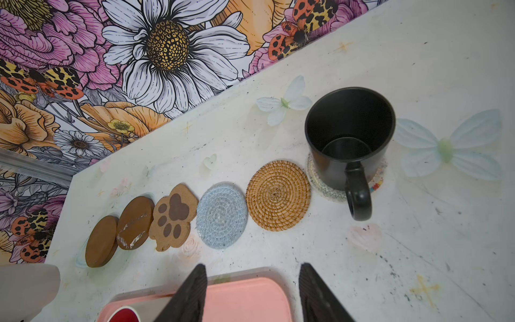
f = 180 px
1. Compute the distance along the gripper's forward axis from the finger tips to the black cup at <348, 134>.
~180 mm
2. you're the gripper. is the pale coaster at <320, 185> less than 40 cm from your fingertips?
yes
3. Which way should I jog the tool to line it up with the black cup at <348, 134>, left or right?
right
